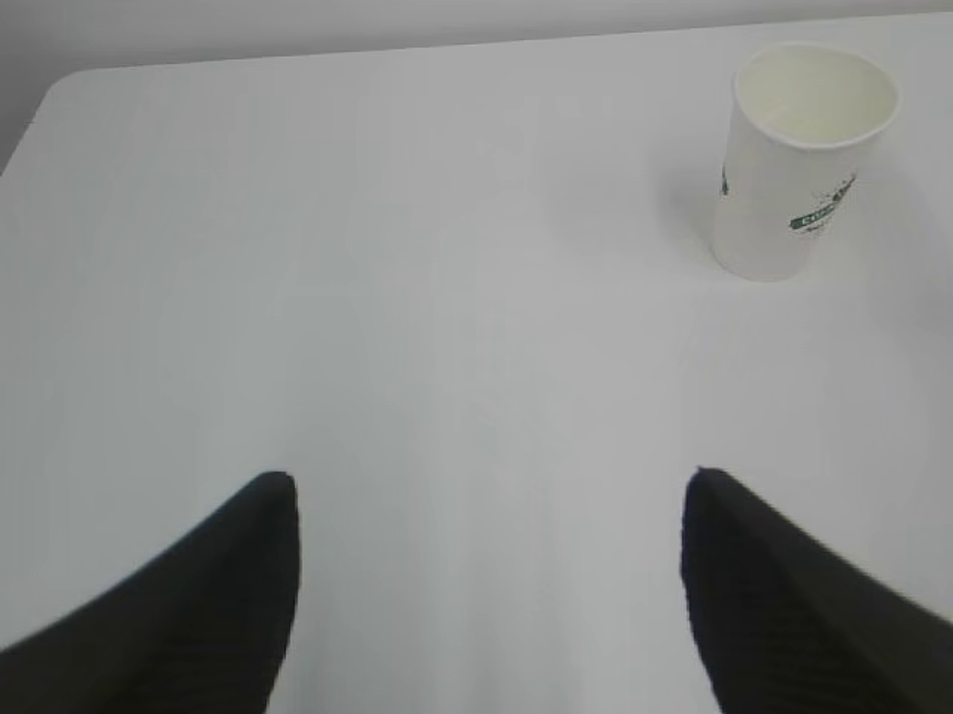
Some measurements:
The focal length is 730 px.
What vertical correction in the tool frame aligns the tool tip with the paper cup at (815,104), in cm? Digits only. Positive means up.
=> 4.6
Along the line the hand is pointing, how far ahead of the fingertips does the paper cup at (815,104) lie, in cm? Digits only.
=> 34.1
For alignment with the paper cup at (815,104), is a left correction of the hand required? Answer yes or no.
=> No
